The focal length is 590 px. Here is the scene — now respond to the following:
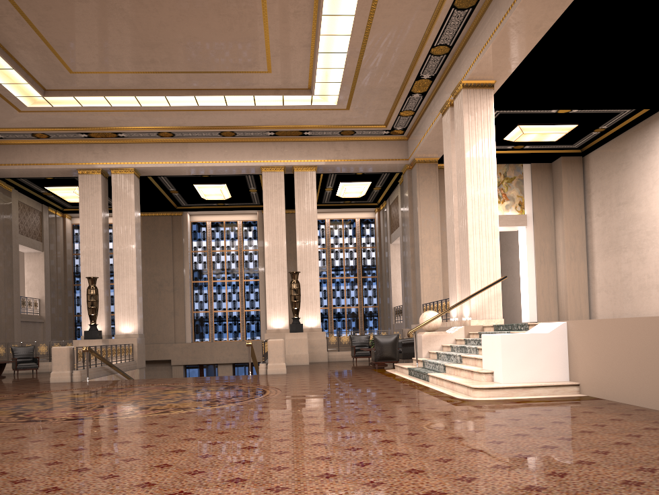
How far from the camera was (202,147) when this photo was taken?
63.7 ft

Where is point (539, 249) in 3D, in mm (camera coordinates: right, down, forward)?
(6991, 75, 19835)

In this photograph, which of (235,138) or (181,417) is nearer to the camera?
(181,417)

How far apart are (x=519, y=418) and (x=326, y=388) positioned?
14.1 feet

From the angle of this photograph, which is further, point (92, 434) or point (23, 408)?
point (23, 408)

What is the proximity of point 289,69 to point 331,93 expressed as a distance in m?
1.60

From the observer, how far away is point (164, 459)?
4.31 metres

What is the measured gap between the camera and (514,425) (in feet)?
17.3

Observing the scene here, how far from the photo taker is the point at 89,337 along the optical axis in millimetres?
17051

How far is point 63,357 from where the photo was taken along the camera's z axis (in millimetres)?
13255

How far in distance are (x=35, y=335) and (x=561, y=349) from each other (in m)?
20.3

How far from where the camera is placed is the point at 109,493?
11.1 feet

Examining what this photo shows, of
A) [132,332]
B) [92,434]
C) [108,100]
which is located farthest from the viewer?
[132,332]

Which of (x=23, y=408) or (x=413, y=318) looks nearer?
(x=23, y=408)

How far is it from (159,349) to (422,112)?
14.6 metres

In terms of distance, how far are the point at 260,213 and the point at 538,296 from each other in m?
12.4

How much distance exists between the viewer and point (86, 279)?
61.4 feet

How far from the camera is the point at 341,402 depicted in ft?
24.8

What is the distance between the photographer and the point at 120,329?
1857cm

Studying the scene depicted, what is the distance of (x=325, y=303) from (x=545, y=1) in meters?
17.7

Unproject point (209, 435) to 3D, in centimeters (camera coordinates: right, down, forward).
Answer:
(-111, 173, 533)

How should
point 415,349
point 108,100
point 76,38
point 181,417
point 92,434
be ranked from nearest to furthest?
1. point 92,434
2. point 181,417
3. point 415,349
4. point 76,38
5. point 108,100

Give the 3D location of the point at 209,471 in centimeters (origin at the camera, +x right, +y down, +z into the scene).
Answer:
(-81, 151, 386)
